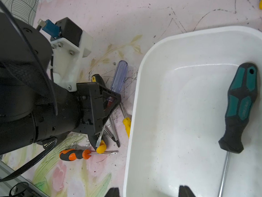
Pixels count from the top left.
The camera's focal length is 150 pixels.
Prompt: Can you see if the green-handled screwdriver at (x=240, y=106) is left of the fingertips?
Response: No

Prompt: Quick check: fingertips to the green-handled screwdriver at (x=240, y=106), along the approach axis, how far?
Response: 0.108 m

